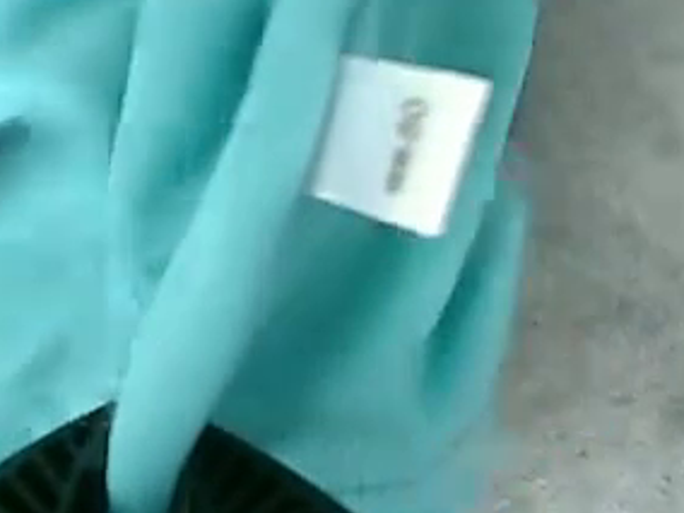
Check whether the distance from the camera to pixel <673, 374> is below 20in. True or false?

True

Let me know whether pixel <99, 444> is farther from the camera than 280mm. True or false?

False

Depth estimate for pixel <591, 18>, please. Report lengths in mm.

Around 186mm

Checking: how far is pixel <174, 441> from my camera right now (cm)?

Around 12.5cm

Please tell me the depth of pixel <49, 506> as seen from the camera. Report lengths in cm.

Around 10.9cm

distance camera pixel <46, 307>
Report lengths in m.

Around 0.176m

